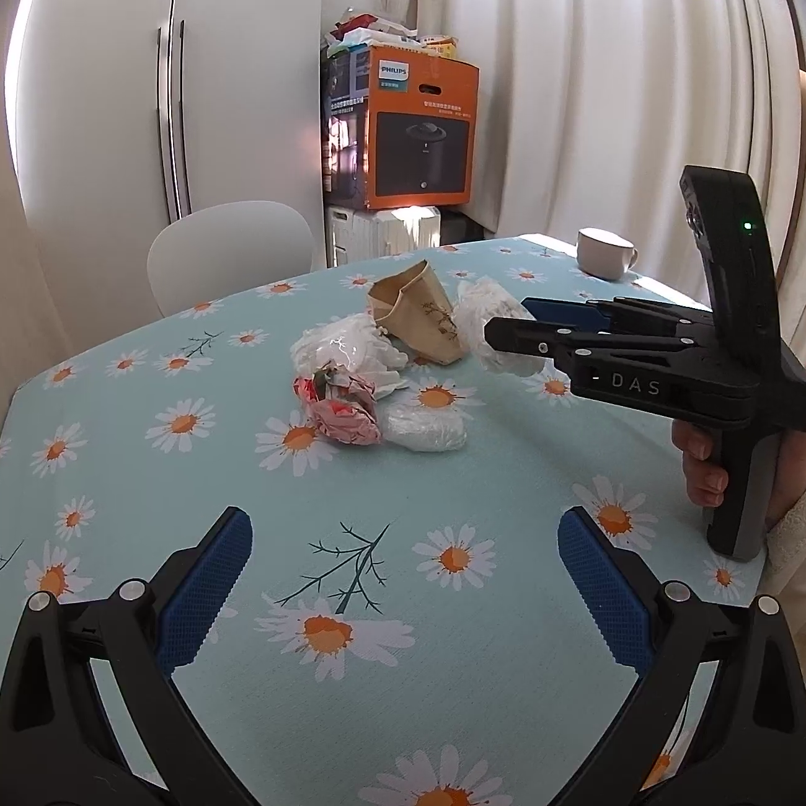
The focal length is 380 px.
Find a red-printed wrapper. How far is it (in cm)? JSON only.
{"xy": [336, 398], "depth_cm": 23.3}
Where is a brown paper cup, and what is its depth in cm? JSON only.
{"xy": [409, 303], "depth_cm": 30.3}
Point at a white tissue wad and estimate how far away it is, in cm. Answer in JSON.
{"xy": [485, 301], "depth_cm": 22.4}
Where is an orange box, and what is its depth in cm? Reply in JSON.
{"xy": [398, 110], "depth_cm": 87.5}
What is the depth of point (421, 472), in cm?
23.5
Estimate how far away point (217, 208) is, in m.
0.72
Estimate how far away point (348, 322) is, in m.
0.28
